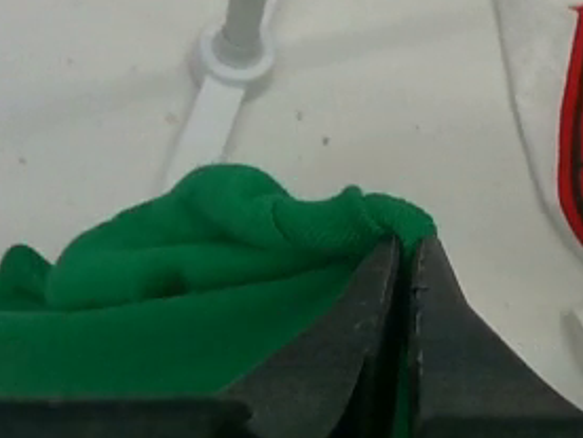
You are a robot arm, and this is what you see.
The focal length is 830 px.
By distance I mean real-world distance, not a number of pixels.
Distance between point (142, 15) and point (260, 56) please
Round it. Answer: I'd say 10 centimetres.
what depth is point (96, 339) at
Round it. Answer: Maybe 19 centimetres.
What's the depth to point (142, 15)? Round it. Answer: The camera is 63 centimetres from point (142, 15).
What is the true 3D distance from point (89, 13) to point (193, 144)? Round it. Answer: ~14 centimetres
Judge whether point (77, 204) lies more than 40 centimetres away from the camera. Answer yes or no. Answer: Yes.
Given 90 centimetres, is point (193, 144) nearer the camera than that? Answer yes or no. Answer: Yes.
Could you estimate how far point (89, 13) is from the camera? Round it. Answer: About 63 centimetres.
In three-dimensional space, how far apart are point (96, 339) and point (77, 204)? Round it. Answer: Estimated: 40 centimetres.
